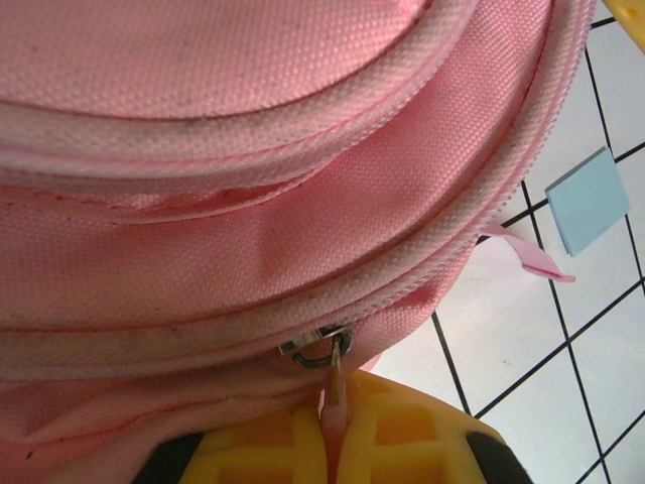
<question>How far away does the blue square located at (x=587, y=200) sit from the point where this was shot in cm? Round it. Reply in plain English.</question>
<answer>In camera coordinates, the blue square located at (x=587, y=200) has a depth of 29 cm.</answer>
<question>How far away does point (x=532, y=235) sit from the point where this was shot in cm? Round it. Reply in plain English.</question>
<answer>In camera coordinates, point (x=532, y=235) has a depth of 26 cm.</answer>
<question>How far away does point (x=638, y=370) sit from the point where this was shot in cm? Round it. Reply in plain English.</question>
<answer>In camera coordinates, point (x=638, y=370) has a depth of 32 cm.</answer>
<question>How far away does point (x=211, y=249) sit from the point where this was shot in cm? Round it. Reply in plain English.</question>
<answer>In camera coordinates, point (x=211, y=249) has a depth of 7 cm.</answer>
